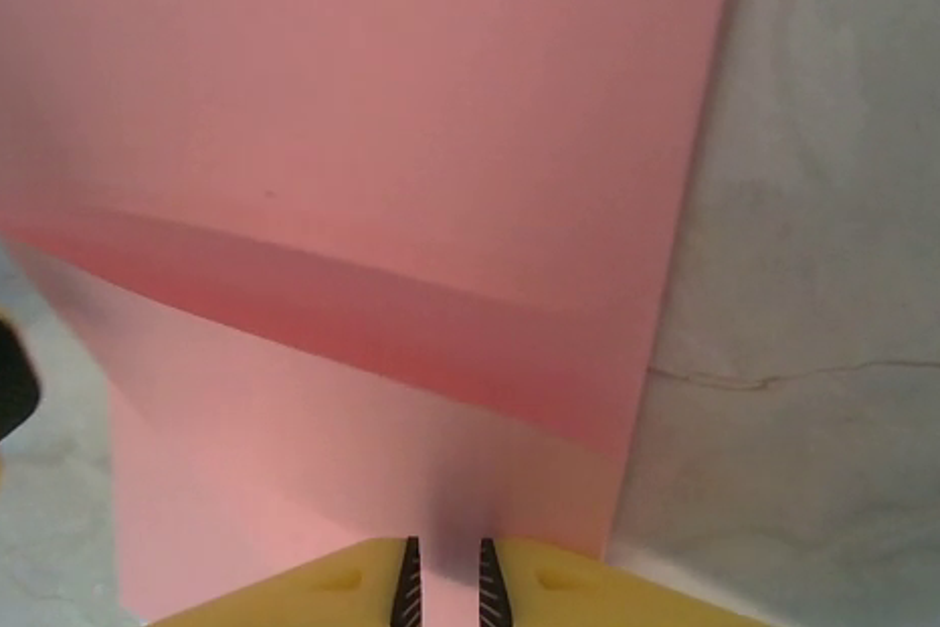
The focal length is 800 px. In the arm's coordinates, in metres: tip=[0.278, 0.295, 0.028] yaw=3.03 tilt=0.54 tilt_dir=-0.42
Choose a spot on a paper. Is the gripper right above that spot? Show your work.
Paper: pixel (346, 53)
Spot straight below the gripper: (513, 503)
Gap right in the picture ~ -0.024 m
Gap up in the picture ~ 0.058 m
Picture right, in the arm's axes = (cos(yaw), sin(yaw)) = (cos(3.03), sin(3.03)) = (-0.994, 0.111)
Picture up, in the arm's axes = (-sin(yaw), cos(yaw)) = (-0.111, -0.994)
Move = gap right * picture right + gap up * picture up = -0.024 * (-0.994, 0.111) + 0.058 * (-0.111, -0.994) = (0.017, -0.060) m
New position = tip + move = (0.278, 0.295) + (0.017, -0.060) = (0.295, 0.235) m
Length of the move = sqrt(0.017**2 + (-0.060)**2) = 0.062 m
Lined up (within 0.02 m)? 0.062 >= 0.02, so no
